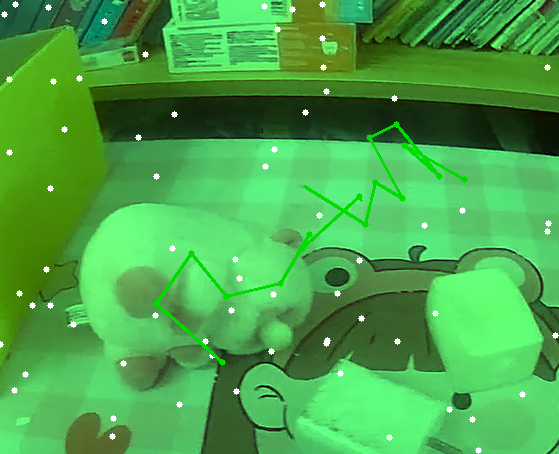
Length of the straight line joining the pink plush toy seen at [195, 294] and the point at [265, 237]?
0.052 meters
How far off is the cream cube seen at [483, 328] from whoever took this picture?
0.266 meters
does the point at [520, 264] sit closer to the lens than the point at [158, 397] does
no
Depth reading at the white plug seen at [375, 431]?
0.231 meters
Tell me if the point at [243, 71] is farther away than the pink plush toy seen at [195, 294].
yes
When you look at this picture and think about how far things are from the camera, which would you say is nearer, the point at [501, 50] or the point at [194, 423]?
the point at [194, 423]
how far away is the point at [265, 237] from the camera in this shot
0.293 meters
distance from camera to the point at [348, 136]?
0.475 meters
